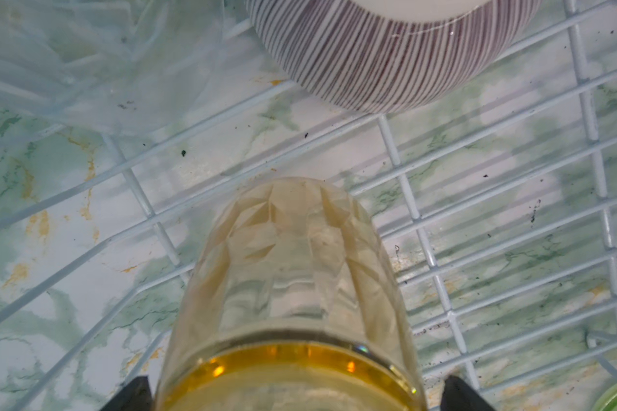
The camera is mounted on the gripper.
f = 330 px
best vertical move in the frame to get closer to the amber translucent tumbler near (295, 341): up
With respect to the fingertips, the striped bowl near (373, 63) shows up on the right side of the frame.
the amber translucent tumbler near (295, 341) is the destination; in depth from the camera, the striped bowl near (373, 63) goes closer
